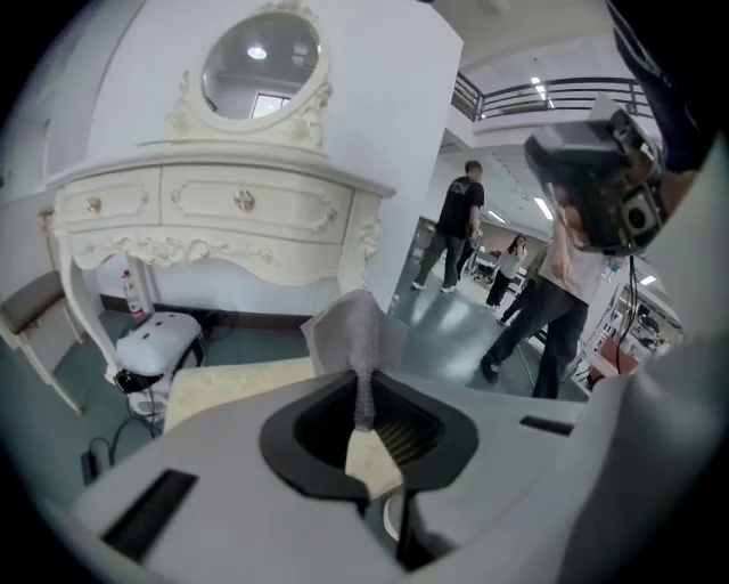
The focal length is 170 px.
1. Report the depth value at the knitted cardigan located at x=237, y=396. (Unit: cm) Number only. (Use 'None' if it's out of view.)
None
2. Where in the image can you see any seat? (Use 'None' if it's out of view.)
x=229, y=387
